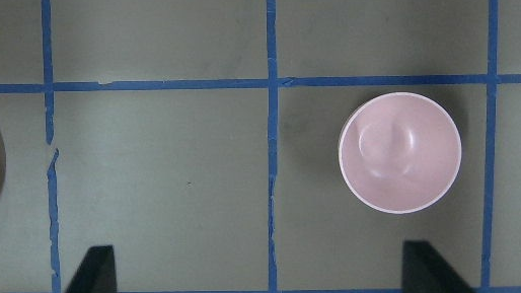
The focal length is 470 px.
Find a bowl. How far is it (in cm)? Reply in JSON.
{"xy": [399, 146], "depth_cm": 51.0}
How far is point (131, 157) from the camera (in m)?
0.516
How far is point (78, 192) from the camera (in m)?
0.520
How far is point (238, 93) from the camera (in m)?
0.510
